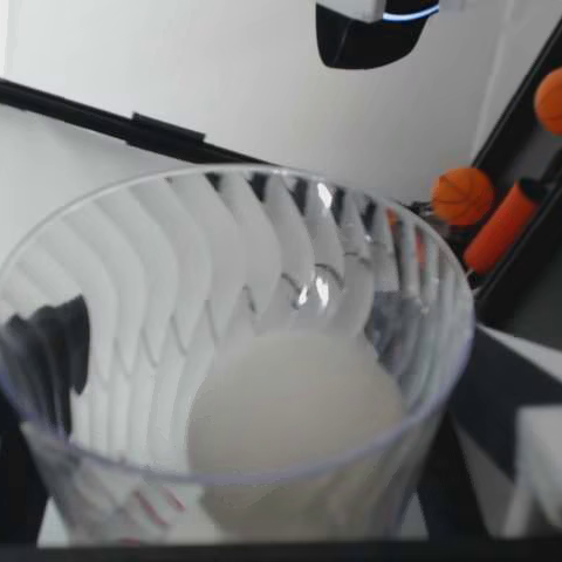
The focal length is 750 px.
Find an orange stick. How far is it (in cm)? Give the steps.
Pixel: (501, 224)
Endpoints: (489, 221), (515, 241)
Span in the image = √((515 − 489)² + (241 − 221)²) = 33 px
Physical span ≈ 3.2 cm
Depth = focal length × physical span ÷ span in the image = 750 × 3.2 ÷ 33 = 72.7 cm
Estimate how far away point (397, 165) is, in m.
0.894
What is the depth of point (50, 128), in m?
0.819
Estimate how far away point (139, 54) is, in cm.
82.2
